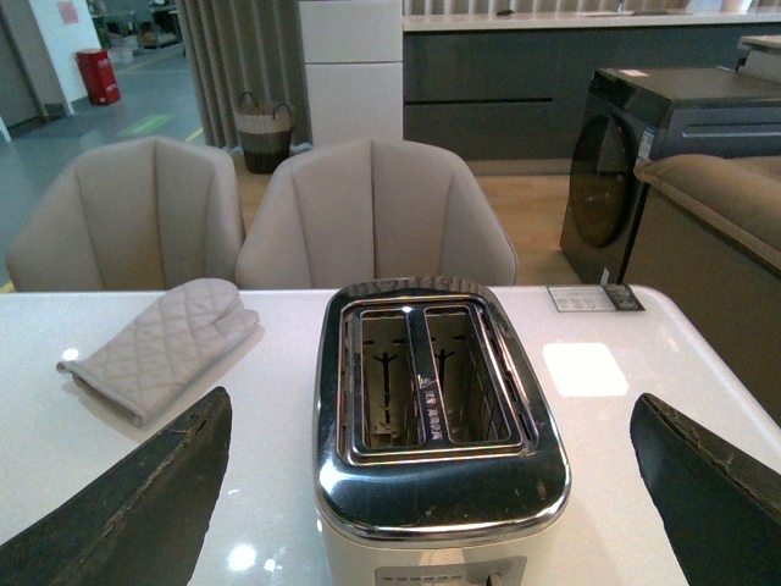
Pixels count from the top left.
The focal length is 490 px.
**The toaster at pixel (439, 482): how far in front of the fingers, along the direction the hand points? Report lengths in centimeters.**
11.1 centimeters

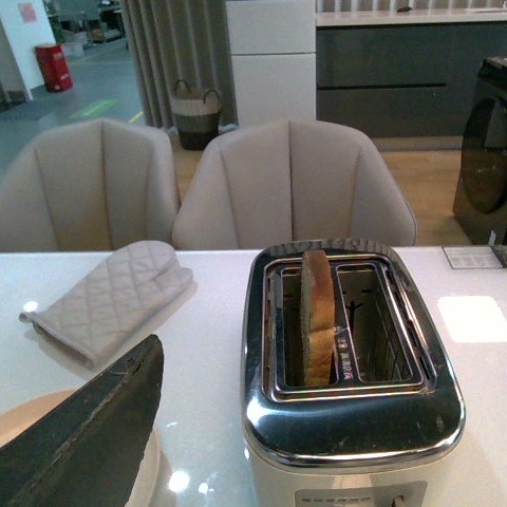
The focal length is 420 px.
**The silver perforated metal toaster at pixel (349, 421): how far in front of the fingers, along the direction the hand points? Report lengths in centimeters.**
10.8 centimeters

